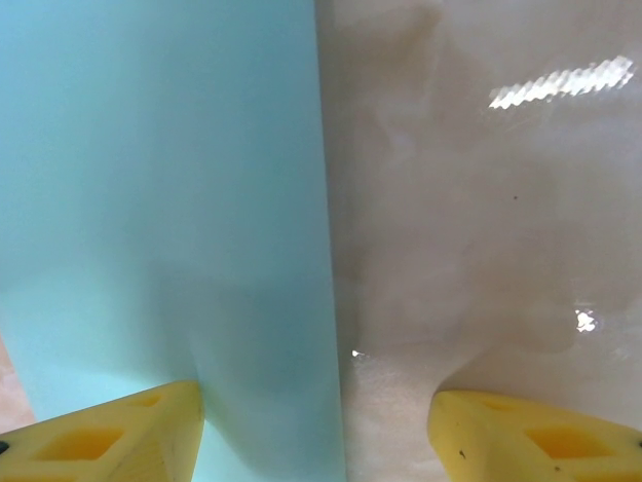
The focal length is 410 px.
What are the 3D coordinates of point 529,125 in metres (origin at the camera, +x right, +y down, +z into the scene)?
(0.032, -0.018, 0.063)

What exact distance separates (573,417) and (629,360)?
0.052 ft

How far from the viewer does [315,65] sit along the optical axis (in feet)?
0.208

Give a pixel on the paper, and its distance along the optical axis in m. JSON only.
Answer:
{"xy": [157, 201], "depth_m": 0.075}

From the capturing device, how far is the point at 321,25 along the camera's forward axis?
0.203 ft

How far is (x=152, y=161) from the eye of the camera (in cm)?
7.3

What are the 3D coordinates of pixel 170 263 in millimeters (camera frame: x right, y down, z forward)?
(-30, 4, 79)

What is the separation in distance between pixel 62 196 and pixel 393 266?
65 millimetres

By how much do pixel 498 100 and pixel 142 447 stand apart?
0.260ft

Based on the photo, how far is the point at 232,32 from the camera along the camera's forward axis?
0.063m

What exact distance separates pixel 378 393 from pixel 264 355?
2.6 cm

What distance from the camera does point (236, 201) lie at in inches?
2.85

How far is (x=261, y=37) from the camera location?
0.205 ft

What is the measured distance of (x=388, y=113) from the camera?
65 mm

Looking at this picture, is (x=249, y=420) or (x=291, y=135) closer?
(x=291, y=135)

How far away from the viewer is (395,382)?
0.275 ft
